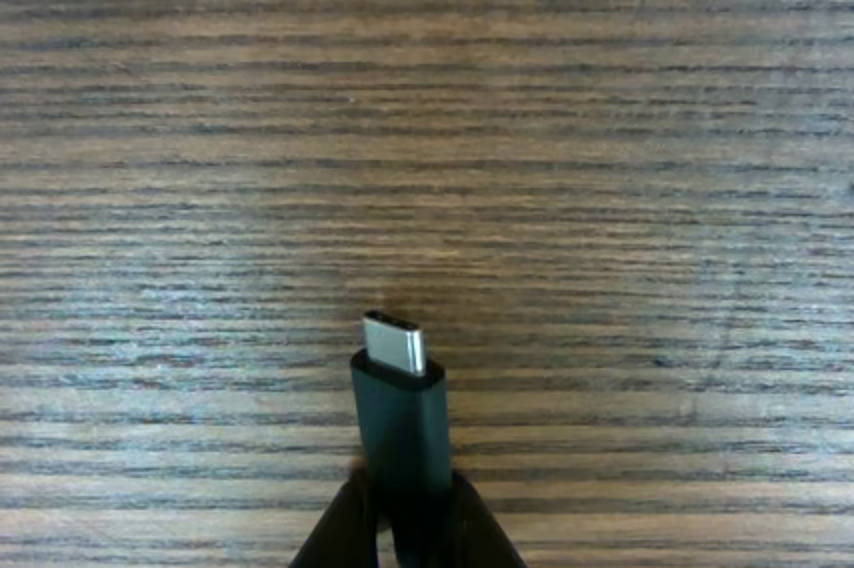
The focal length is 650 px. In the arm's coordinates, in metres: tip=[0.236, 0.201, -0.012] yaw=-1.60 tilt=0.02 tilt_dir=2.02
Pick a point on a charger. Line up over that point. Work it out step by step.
Charger: pixel (403, 407)
Where the gripper would land: (408, 510)
Gap right in the picture ~ -0.001 m
Gap up in the picture ~ 0.022 m
Picture right, in the arm's axes = (cos(yaw), sin(yaw)) = (cos(-1.60), sin(-1.60)) = (-0.029, -1.000)
Picture up, in the arm's axes = (-sin(yaw), cos(yaw)) = (1.000, -0.029)
Move = gap right * picture right + gap up * picture up = -0.001 * (-0.029, -1.000) + 0.022 * (1.000, -0.029) = (0.022, 0.000) m
Goal = tip + move = (0.236, 0.201) + (0.022, 0.000) = (0.258, 0.201) m
Distance to move = sqrt(0.022**2 + 0.000**2) = 0.022 m
Lined up already (within 0.02 m)? 0.022 >= 0.02, so no
